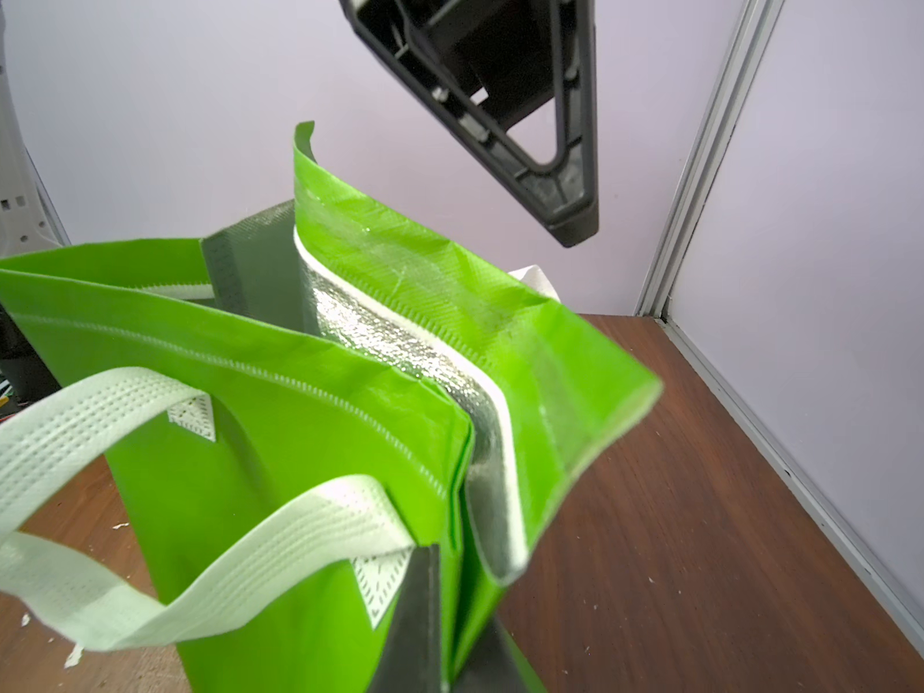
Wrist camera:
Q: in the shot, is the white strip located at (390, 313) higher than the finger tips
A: Yes.
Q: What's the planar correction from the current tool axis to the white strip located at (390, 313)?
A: You'd move 0.9 centimeters to the left and 4.8 centimeters up.
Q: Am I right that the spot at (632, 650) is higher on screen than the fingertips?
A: No.
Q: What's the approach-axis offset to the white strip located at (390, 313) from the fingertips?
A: 3.7 centimeters ahead.
